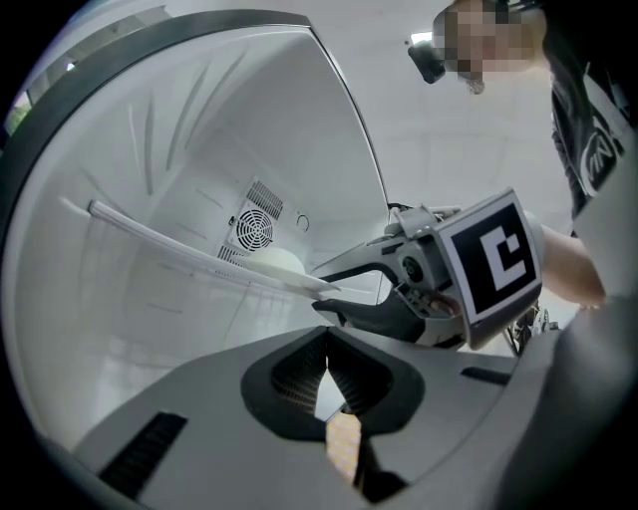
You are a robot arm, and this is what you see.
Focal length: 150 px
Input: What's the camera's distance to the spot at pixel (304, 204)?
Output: 380 millimeters.
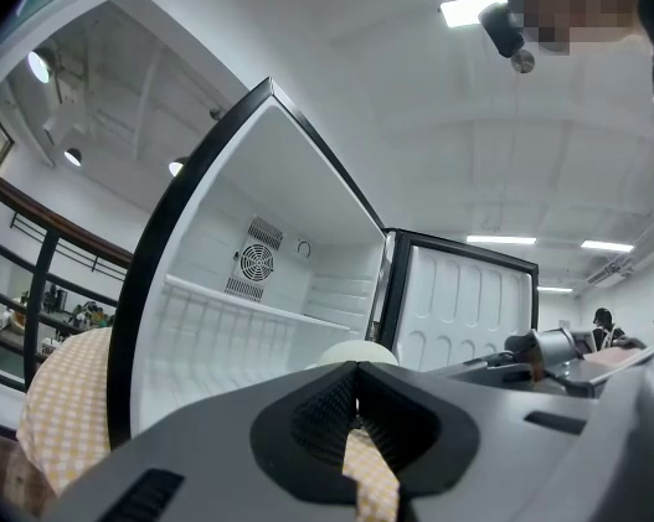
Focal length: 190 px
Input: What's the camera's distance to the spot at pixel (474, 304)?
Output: 345 millimeters.
